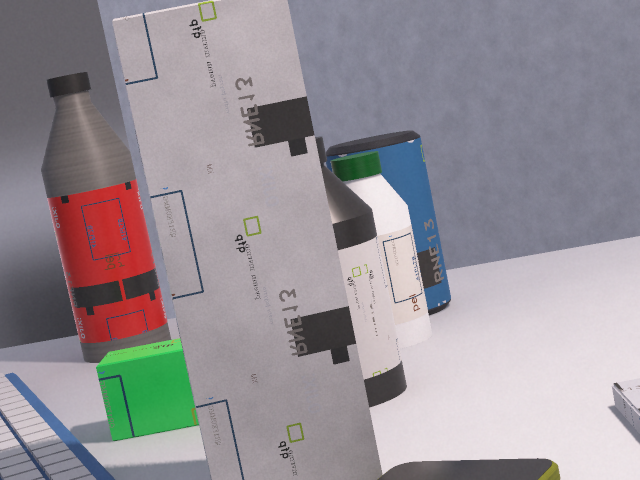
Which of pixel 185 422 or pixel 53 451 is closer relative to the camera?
pixel 53 451

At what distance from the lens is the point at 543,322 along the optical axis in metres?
0.788

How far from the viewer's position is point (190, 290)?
0.517 metres

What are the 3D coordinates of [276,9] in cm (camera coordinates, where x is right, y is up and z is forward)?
(-1.7, 9.0, 51.2)

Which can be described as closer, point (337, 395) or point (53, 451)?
point (337, 395)

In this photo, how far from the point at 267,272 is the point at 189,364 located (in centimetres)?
4.8

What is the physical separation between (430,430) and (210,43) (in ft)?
0.706

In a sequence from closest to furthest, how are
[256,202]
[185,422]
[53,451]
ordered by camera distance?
[256,202], [53,451], [185,422]

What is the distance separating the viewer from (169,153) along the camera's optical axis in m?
0.511

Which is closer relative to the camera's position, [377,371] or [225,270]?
[225,270]

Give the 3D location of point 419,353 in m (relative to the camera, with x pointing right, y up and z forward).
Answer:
(0.059, -0.067, 0.773)

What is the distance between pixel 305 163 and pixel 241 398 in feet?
0.319

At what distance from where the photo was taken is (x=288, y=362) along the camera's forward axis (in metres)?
0.526

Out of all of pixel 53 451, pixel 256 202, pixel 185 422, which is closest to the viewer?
pixel 256 202

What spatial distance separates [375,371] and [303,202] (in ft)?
0.583

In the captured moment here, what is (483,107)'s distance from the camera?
4.644 metres

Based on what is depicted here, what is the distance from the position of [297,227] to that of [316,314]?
0.036 meters

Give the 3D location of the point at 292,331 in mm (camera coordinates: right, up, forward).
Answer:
(-11, -37, 525)

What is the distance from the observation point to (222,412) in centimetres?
52.4

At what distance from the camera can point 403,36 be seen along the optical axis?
482.2 centimetres

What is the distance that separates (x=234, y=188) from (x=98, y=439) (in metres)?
0.259

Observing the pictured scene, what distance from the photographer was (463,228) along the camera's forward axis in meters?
4.833

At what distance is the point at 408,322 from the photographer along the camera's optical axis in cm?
79.6
